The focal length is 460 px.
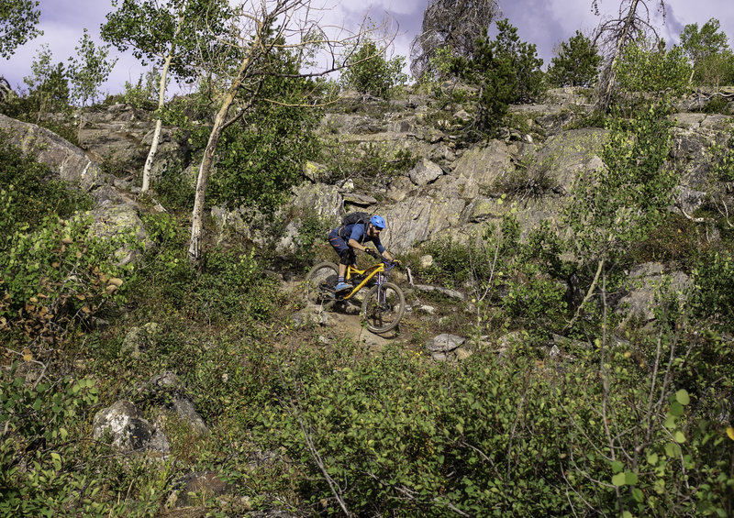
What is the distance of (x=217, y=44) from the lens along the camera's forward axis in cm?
1238

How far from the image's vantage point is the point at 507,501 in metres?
3.44

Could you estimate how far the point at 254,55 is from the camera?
1175cm

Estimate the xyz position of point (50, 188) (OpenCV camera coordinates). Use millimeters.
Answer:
(-9771, -2178, 14320)

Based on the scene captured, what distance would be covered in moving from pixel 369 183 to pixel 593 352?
1715 centimetres

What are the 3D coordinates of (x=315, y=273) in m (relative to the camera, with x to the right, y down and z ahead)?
(-1.41, 0.40, 12.61)

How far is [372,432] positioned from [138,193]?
17754mm

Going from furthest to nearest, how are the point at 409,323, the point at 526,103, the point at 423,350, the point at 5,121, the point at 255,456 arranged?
the point at 526,103
the point at 5,121
the point at 409,323
the point at 423,350
the point at 255,456

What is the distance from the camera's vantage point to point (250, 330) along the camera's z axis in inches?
352

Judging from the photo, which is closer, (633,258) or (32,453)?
(32,453)

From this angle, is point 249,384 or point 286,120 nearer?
point 249,384

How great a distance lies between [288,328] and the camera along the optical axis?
8227 millimetres

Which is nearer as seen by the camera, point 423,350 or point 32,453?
point 32,453

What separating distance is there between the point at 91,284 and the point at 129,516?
171 inches

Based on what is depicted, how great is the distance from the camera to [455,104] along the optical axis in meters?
28.5

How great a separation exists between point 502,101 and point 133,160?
17.5 meters

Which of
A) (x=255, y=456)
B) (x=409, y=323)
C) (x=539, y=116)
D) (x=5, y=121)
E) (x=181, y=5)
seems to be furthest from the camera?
(x=539, y=116)

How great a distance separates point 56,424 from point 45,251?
454 cm

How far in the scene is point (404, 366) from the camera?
6512mm

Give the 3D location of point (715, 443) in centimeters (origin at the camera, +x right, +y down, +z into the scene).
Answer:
(146, 78, 195)

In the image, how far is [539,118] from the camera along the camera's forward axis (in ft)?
84.4

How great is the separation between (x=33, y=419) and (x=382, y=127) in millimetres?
23328

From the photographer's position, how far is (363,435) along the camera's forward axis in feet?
12.4
